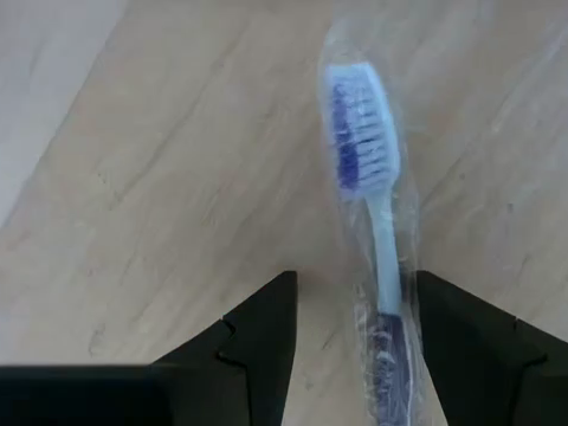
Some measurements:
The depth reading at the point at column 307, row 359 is 11 cm.
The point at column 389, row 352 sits 11 cm from the camera.
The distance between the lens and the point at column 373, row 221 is 10 cm.
